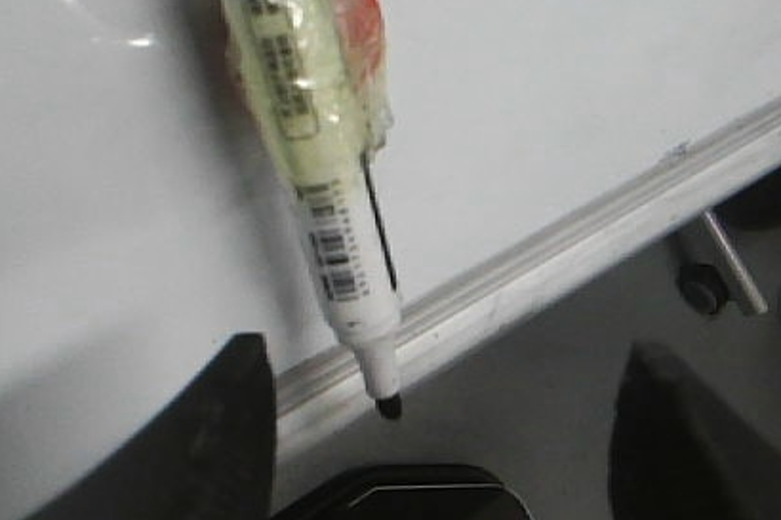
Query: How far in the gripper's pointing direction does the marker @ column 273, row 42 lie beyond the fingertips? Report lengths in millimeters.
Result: 50 millimeters
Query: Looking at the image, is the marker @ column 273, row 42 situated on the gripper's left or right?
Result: left
